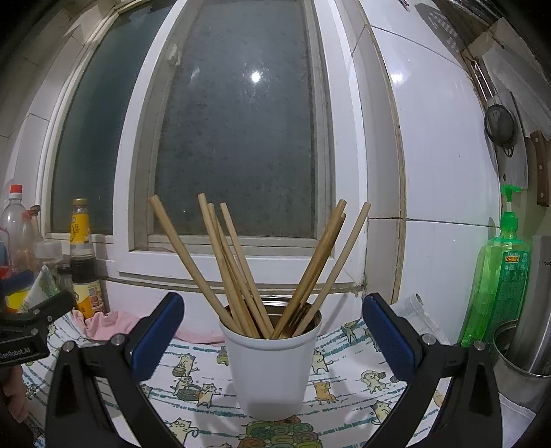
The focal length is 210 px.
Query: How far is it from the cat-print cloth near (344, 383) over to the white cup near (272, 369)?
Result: 133 millimetres
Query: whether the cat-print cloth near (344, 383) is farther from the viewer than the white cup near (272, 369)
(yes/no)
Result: Yes
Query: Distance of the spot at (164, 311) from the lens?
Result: 82 millimetres
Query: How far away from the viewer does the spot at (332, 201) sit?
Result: 305 millimetres
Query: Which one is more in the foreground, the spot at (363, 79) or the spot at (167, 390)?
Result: The spot at (167, 390)
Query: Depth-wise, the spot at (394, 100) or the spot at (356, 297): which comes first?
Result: The spot at (394, 100)
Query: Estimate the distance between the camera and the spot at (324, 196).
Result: 314 millimetres
